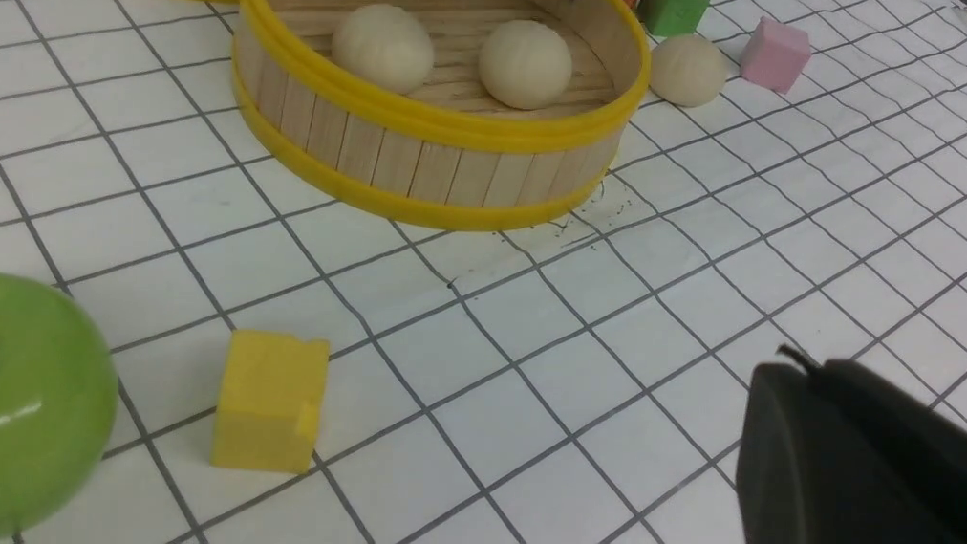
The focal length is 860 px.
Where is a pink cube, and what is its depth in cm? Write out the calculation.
Location: (777, 53)
Edges: (760, 85), (790, 26)
Span in the image = √((790 - 760)² + (85 - 26)²) = 66 px
Actual span ≈ 4.6 cm
Depth = focal length × actual span / span in the image = 860 × 4.6 / 66 = 59.9 cm
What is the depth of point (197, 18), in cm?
49.6
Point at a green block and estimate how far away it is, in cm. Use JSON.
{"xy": [675, 0], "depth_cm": 62.1}
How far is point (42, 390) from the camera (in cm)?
24.2
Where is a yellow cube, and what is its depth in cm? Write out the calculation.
Location: (267, 413)
Edges: (259, 470), (280, 334)
Span in the image = √((280 - 259)² + (470 - 334)²) = 138 px
Actual span ≈ 4.7 cm
Depth = focal length × actual span / span in the image = 860 × 4.7 / 138 = 29.3 cm
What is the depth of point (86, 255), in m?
0.355
